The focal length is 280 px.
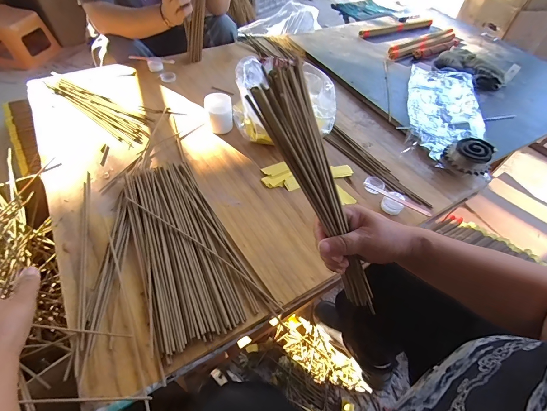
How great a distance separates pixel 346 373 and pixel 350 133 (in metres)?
0.606

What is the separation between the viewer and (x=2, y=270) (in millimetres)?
457

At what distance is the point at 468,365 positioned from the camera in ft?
0.786

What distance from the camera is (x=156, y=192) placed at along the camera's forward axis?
19.02 inches

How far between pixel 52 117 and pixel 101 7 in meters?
0.366

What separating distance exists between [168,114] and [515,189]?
4.225 ft

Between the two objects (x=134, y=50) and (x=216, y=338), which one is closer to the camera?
(x=216, y=338)

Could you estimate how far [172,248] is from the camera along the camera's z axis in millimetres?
425

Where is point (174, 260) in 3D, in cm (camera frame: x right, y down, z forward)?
(-14.8, 8.2, 41.5)

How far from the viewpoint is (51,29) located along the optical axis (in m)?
1.543

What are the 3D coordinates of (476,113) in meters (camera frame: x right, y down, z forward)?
(0.484, -0.218, 0.661)

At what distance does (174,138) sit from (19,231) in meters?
0.320

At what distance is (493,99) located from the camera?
0.729 m

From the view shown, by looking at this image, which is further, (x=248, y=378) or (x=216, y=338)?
(x=248, y=378)

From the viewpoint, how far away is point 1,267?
459 millimetres

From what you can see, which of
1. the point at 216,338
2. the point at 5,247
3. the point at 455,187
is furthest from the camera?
the point at 455,187

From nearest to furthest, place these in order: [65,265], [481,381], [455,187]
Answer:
[481,381], [65,265], [455,187]

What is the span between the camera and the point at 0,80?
1.376 metres

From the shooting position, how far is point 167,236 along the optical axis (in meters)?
0.434

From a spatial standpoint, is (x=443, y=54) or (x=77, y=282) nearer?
(x=77, y=282)

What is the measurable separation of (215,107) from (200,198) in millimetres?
204

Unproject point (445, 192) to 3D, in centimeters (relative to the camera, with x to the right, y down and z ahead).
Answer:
(34.0, -2.6, 54.8)

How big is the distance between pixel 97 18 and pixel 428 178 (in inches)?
36.97
